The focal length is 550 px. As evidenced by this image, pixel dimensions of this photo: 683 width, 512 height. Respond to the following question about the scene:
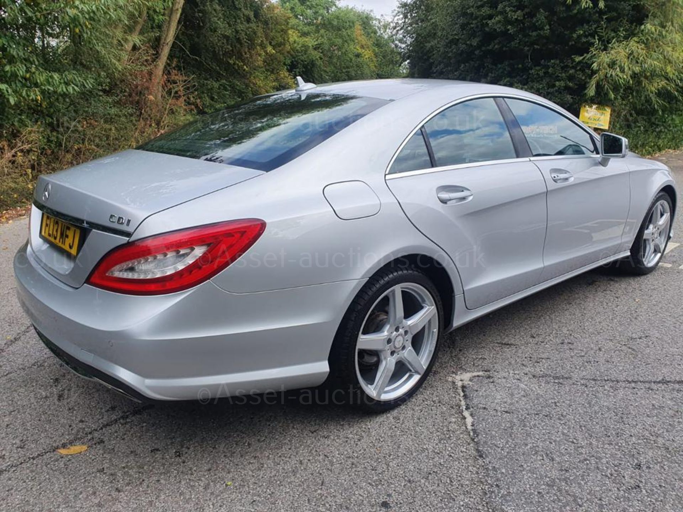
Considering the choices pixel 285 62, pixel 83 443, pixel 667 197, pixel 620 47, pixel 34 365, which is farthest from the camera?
pixel 285 62

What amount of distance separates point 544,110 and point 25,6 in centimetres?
663

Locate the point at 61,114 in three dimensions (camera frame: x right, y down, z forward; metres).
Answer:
(-4.72, -2.38, 9.29)

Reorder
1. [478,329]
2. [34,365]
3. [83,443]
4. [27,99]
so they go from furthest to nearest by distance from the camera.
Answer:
[27,99] → [478,329] → [34,365] → [83,443]

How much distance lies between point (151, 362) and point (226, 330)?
28 centimetres

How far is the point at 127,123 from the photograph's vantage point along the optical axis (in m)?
11.2

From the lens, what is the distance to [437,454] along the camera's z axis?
2352mm

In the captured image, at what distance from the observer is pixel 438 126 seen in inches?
113

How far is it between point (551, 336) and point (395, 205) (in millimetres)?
1685

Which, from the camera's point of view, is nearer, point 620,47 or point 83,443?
point 83,443

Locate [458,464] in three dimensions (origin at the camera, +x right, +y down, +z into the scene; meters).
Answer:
(0.49, 0.86, 2.29)

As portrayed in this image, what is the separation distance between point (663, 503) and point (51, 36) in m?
8.93

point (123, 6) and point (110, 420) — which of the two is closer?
point (110, 420)

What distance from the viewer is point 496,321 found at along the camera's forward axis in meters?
3.76

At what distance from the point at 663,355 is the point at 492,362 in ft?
3.35

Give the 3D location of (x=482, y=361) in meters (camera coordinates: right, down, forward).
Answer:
(0.81, 0.61, 3.19)

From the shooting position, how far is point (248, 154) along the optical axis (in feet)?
8.19

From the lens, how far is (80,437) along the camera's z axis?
2.45 m

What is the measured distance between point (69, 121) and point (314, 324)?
352 inches

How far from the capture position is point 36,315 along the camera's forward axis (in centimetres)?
235

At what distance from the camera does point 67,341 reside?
216 centimetres

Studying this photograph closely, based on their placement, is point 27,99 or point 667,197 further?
point 27,99

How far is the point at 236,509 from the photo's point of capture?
2037 millimetres
